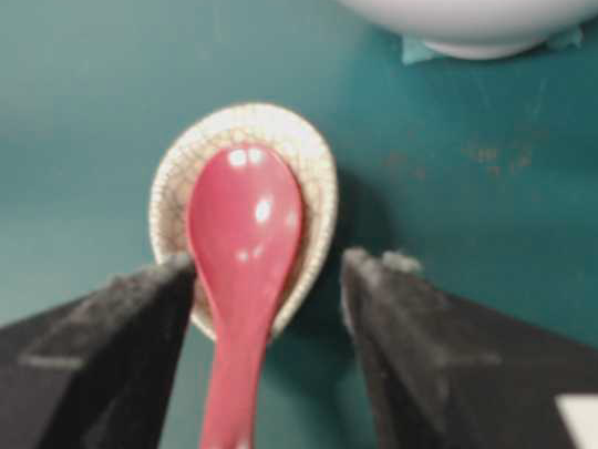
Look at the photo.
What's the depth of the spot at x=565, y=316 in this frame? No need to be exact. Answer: 22cm
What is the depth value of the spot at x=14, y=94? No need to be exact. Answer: 31cm
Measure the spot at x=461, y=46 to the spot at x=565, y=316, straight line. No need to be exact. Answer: 9cm
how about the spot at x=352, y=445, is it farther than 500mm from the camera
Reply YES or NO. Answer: NO
